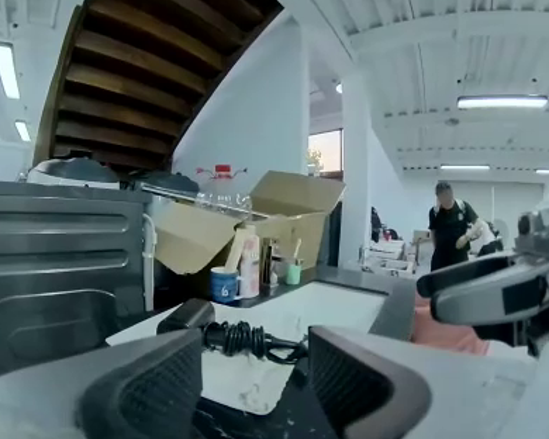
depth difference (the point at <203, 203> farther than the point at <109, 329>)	0.3 metres
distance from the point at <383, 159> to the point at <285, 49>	4.1 metres
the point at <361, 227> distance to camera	1.9 metres
